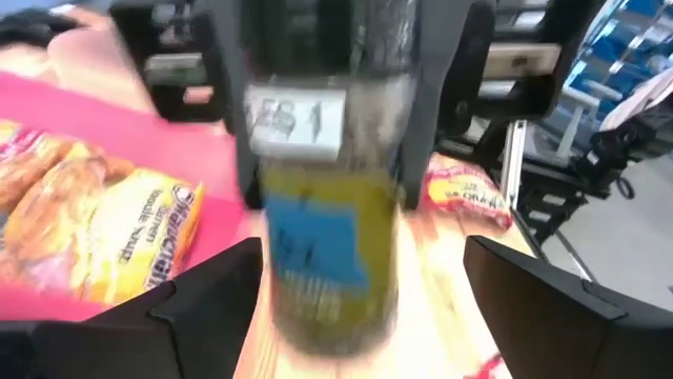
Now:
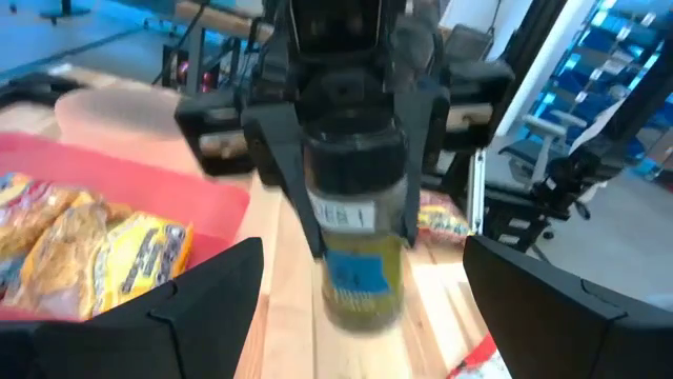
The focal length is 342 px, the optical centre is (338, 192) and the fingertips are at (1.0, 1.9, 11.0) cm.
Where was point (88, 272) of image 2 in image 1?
[82, 236]
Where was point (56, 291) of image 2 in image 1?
[43, 256]
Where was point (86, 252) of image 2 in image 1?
[80, 212]
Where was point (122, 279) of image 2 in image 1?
[121, 246]
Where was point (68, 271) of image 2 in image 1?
[58, 233]
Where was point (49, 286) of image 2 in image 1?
[35, 251]
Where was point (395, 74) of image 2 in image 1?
out of view
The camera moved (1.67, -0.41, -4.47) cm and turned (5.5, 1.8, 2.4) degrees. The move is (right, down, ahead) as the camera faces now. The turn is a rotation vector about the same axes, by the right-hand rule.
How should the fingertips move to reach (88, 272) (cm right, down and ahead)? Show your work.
In image 1: (82, 236)
Lens distortion: small
Corrected for the turn = (82, 236) rotated by (-5.5, -1.8, -2.4) degrees = (63, 283)
Disparity in x = 63 - 88 = -25 px
Pixels from centre = 63 - 338 = -275 px
Depth = (focal length × move right - pixels from centre × move ahead) / disparity = (342 × 1.67 - (-275) × (-4.47)) / (-25) = (571.14 - 1229.25) / (-25) = -658.11 / (-25) = 26.3 cm
Right of the camera ≈ -19.5 cm
Down from the camera ≈ 6.2 cm
From the fingertips = (right, down, depth) - fingertips = (-19.5, 6.2, 26.3) - (1.0, 1.9, 11.0) = (-20.5, 4.3, 15.3) cm
Is that point where the fingertips would close? no
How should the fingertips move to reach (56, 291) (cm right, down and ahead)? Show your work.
In image 1: (43, 256)
Lens distortion: small
Corrected for the turn = (43, 256) rotated by (-5.5, -1.8, -2.4) degrees = (20, 306)
Disparity in x = 20 - 56 = -36 px
Pixels from centre = 20 - 338 = -318 px
Depth = (focal length × move right - pixels from centre × move ahead) / disparity = (342 × 1.67 - (-318) × (-4.47)) / (-36) = (571.14 - 1421.46) / (-36) = -850.32 / (-36) = 23.6 cm
Right of the camera ≈ -19.8 cm
Down from the camera ≈ 6.9 cm
From the fingertips = (right, down, depth) - fingertips = (-19.8, 6.9, 23.6) - (1.0, 1.9, 11.0) = (-20.8, 5.0, 12.6) cm
Is that point where the fingertips would close? no
